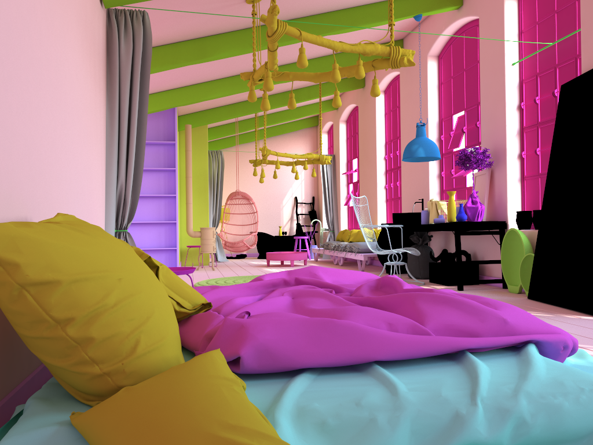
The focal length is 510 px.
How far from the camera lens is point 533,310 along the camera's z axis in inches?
178

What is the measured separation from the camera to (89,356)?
147 centimetres

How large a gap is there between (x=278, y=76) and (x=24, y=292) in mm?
4647

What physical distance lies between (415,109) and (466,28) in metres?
1.58

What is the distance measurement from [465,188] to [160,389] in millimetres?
6934

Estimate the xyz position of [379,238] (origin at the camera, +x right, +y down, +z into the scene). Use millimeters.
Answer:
(1381, 167, 8591)

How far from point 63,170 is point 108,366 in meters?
1.82

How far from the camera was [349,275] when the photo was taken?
3390 mm

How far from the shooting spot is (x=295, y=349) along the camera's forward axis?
1760mm

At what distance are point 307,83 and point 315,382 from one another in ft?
31.1

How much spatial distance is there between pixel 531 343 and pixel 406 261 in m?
6.31

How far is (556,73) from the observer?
568 centimetres

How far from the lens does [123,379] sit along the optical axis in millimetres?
1489

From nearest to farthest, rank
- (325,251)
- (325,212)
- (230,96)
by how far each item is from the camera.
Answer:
(230,96)
(325,251)
(325,212)

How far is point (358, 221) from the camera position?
6890 millimetres

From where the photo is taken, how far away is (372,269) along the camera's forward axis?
9.48m

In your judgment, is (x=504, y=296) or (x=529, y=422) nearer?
(x=529, y=422)

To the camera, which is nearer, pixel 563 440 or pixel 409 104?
pixel 563 440

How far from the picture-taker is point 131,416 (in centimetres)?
126

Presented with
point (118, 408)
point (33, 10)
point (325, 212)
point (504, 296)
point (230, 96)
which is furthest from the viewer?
point (325, 212)

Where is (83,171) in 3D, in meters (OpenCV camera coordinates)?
(-1.45, -0.39, 3.51)

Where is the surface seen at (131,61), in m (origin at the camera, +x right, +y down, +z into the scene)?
(-1.47, -1.49, 4.58)

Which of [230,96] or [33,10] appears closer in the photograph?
[33,10]
